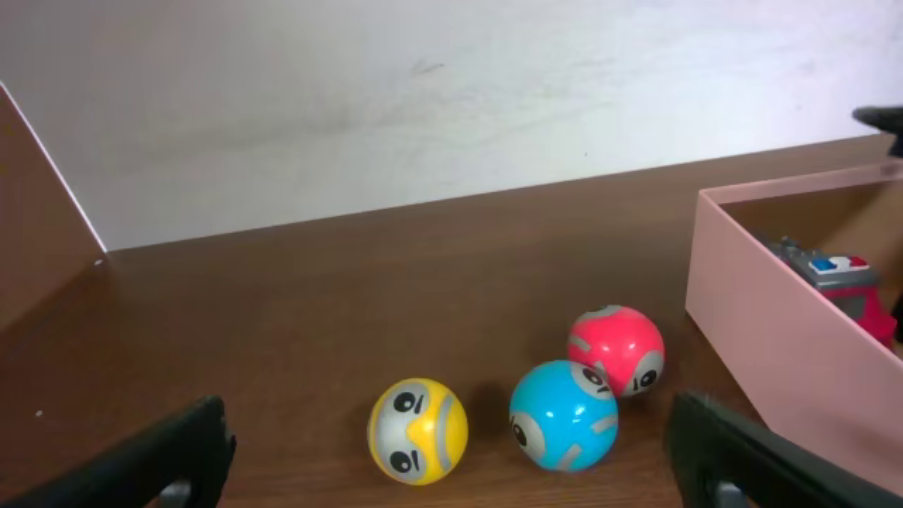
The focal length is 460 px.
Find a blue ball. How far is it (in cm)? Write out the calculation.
Pixel: (562, 414)
Edges: (563, 360), (563, 470)
Span in pixels = 470 - 360 = 110 px
True span ≈ 5.7 cm
Distance from the camera = focal length * true span / span in pixels = 460 * 5.7 / 110 = 23.8 cm
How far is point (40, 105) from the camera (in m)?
0.582
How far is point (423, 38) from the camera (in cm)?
53.4
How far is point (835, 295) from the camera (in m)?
0.255
